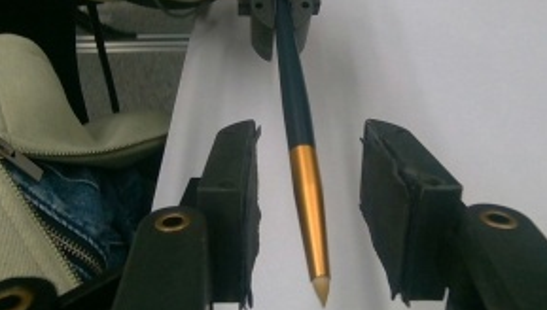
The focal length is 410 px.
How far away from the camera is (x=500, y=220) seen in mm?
70

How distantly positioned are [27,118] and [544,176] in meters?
0.306

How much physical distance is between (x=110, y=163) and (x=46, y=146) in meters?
0.055

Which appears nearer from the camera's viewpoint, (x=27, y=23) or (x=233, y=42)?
(x=233, y=42)

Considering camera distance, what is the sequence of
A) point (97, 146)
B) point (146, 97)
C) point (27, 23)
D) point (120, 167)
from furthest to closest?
point (146, 97) > point (27, 23) > point (120, 167) > point (97, 146)

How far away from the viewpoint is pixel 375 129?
9.4 centimetres

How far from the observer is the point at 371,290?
0.207m

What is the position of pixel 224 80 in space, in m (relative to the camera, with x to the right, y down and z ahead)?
(-0.036, -0.055, 0.298)

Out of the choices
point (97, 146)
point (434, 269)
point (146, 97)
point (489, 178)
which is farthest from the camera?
point (146, 97)

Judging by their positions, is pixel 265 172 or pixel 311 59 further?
pixel 311 59

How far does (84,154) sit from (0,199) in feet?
0.215

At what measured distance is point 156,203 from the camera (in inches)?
9.40

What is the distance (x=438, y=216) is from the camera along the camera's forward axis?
0.241ft

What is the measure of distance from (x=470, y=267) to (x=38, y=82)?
291 mm

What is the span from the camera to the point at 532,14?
334 millimetres

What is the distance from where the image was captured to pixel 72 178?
0.811 feet

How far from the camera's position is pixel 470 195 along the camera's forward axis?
23.6 cm

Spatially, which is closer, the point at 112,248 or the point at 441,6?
the point at 112,248

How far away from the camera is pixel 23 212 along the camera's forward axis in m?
0.197

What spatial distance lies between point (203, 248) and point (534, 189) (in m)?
0.236

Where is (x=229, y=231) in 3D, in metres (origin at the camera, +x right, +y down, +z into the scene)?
(-0.008, 0.014, 0.075)

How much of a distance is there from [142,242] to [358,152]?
20.5 cm

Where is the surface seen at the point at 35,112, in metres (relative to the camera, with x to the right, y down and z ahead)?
(-0.146, -0.026, 0.249)
